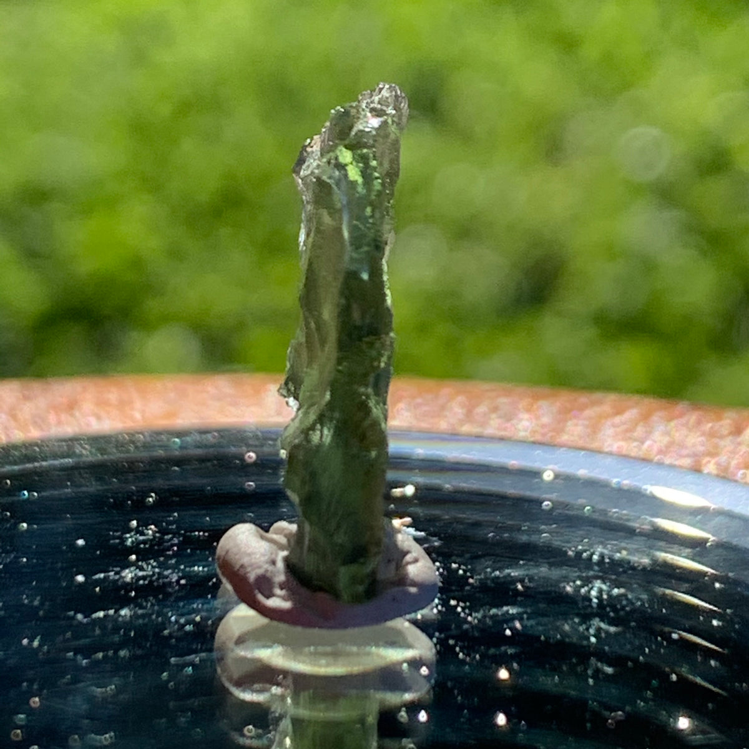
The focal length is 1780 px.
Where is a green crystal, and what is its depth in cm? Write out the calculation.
Pixel: (344, 346)
Endpoints: (332, 593), (366, 91)
Span in the image = √((366 - 332)² + (593 - 91)²) = 503 px
Actual span ≈ 2.5 cm
Distance from the camera = focal length · actual span / span in the image = 1780 · 2.5 / 503 = 8.8 cm
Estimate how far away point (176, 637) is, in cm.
9.1
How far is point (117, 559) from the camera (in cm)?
10.2
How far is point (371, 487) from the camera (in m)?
0.089
